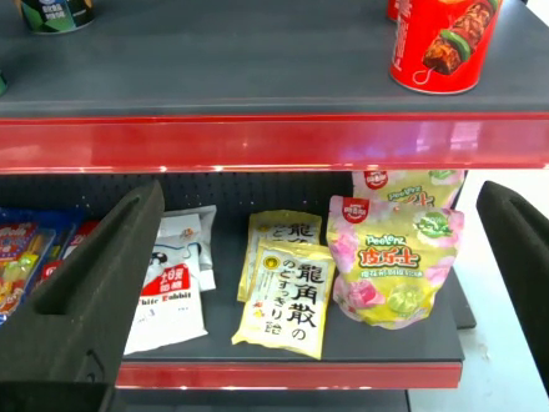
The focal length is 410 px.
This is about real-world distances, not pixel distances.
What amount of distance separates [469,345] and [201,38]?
105.2 cm

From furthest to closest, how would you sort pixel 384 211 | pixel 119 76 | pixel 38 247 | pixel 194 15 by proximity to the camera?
pixel 38 247 > pixel 384 211 > pixel 194 15 > pixel 119 76

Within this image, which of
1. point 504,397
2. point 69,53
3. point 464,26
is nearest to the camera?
point 464,26

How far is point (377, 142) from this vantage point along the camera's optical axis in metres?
0.290

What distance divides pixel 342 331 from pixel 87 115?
50.1 cm

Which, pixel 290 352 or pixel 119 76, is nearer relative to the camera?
pixel 119 76

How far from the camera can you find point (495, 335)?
1.100m

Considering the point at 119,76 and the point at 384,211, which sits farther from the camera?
the point at 384,211

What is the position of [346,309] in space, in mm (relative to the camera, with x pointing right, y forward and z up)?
(114, 657, -166)

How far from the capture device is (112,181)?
777 millimetres

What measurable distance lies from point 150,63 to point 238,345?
43.3 centimetres

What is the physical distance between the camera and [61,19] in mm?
405

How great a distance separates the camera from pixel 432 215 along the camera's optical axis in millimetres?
550

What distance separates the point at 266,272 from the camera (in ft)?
2.286

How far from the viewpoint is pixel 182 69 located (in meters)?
0.341

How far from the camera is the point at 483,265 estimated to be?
4.114ft

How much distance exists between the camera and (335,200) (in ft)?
1.881

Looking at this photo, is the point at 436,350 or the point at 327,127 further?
the point at 436,350

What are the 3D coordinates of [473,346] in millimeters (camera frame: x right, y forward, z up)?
(531, 1077, -376)

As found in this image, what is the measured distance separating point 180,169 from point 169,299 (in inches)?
16.23

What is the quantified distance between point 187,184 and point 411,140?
554 millimetres

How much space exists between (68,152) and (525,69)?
35.7 cm

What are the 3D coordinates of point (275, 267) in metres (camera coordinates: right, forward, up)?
(0.000, 0.704, -0.106)
